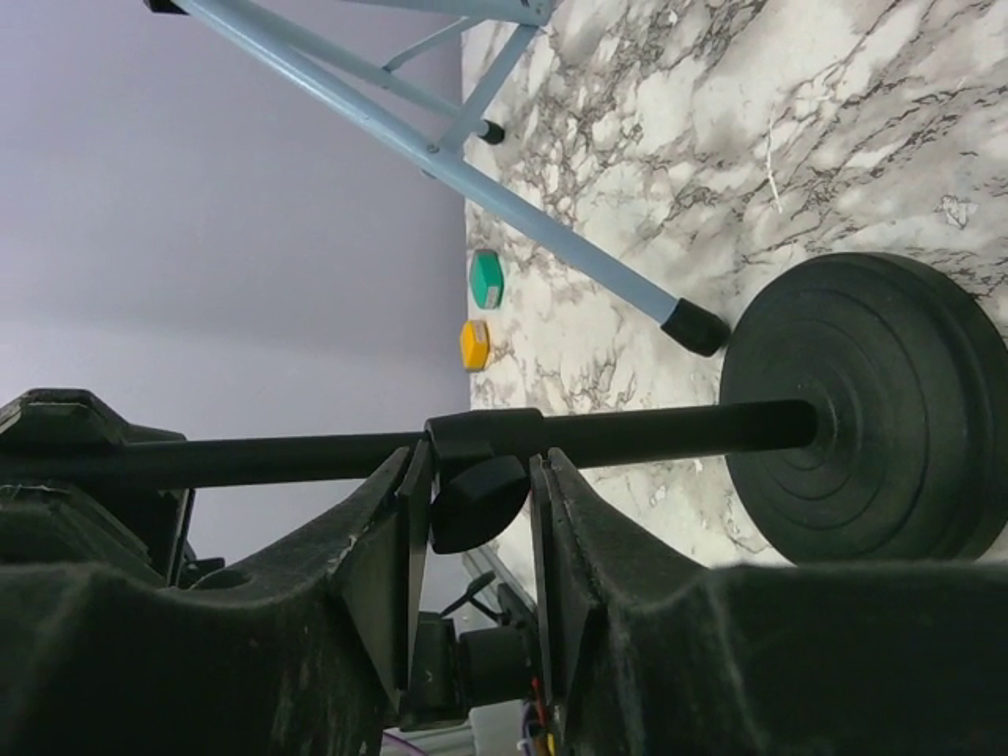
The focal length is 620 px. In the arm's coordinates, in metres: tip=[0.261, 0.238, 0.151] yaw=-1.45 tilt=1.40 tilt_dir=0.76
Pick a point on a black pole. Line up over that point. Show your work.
Black pole: at (604, 440)
Where the gripper would land: (488, 463)
Offset right in the picture ≈ -0.016 m (measured in the arm's xy plane; from this camera angle, the point appears right of the landing spot)
Offset up in the picture ≈ 0.004 m
Picture right, in the arm's axes = (cos(yaw), sin(yaw)) = (cos(-1.45), sin(-1.45)) = (0.121, -0.993)
Picture up, in the arm's axes = (-sin(yaw), cos(yaw)) = (0.993, 0.121)
Move = offset right × picture right + offset up × picture up = -0.016 × (0.121, -0.993) + 0.004 × (0.993, 0.121) = (0.002, 0.016) m
New position = tip + move = (0.261, 0.238) + (0.002, 0.016) = (0.263, 0.254) m
Length of the move = √(0.002² + 0.016²) = 0.016 m
Lined up to begin with (within 0.02 m)? 0.016 < 0.02, so yes
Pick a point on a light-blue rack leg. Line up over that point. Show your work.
Light-blue rack leg: at (289, 48)
Where the gripper would land: (488, 463)
Offset right in the picture ≈ -0.148 m
Offset up in the picture ≈ 0.183 m
Picture right, in the arm's axes = (cos(yaw), sin(yaw)) = (cos(-1.45), sin(-1.45)) = (0.121, -0.993)
Picture up, in the arm's axes = (-sin(yaw), cos(yaw)) = (0.993, 0.121)
Move = offset right × picture right + offset up × picture up = -0.148 × (0.121, -0.993) + 0.183 × (0.993, 0.121) = (0.164, 0.169) m
New position = tip + move = (0.261, 0.238) + (0.164, 0.169) = (0.425, 0.407) m
Length of the move = √(0.164² + 0.169²) = 0.235 m
Lined up to begin with (within 0.02 m)? 0.235 ≥ 0.02, so no
